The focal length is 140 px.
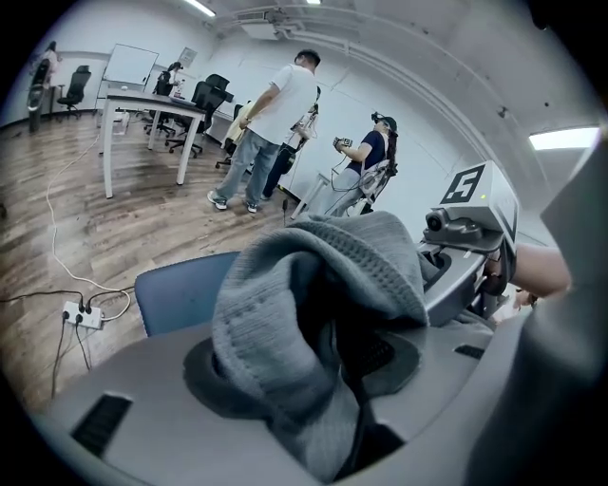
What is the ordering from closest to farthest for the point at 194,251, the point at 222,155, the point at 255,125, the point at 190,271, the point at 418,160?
the point at 190,271 < the point at 194,251 < the point at 255,125 < the point at 418,160 < the point at 222,155

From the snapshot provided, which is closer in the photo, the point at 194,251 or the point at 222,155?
the point at 194,251

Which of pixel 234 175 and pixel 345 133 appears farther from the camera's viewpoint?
pixel 345 133

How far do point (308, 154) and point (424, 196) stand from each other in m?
2.053

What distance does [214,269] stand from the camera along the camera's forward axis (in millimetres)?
399

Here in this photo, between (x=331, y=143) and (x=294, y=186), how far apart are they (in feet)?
3.145

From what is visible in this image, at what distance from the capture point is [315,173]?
2.295 m

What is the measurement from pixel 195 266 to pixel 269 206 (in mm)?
1587

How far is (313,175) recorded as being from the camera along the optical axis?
91.43 inches

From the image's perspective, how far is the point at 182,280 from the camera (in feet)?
1.037

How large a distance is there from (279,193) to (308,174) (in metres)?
0.601

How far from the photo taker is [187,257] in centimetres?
74.3

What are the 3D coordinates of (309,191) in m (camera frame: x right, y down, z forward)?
(0.072, -0.670, 1.803)

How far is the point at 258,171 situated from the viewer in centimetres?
126.9

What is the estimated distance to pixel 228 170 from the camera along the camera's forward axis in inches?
77.40

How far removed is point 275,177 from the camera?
1.855m

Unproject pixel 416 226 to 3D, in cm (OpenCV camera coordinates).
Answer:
(191.1, -27.6, 205.9)

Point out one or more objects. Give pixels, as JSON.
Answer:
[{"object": "garment", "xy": [284, 312]}]
